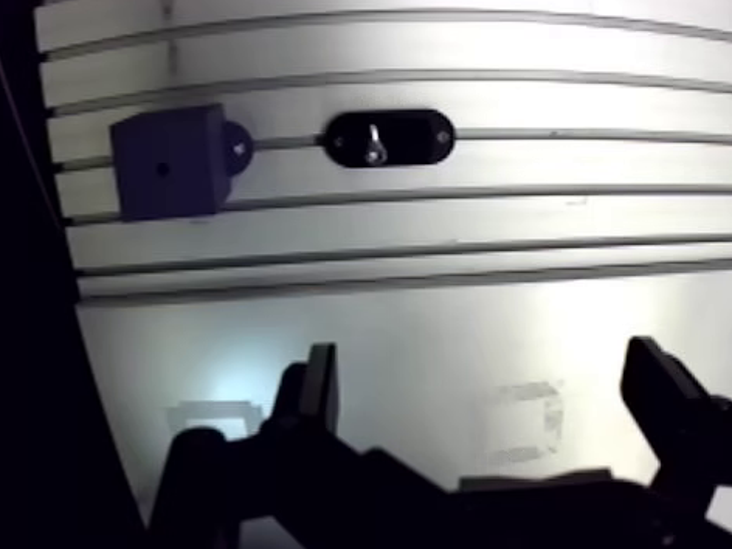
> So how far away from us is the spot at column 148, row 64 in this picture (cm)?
The depth is 44.3cm.
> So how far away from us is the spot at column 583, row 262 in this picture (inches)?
It's about 20.6in away.
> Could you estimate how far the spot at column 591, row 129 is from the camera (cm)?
That's 48.2cm.
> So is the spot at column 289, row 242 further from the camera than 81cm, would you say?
No.
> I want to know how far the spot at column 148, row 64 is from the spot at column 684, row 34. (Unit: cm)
Close to 46.6cm.
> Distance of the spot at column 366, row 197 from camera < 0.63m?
Yes.
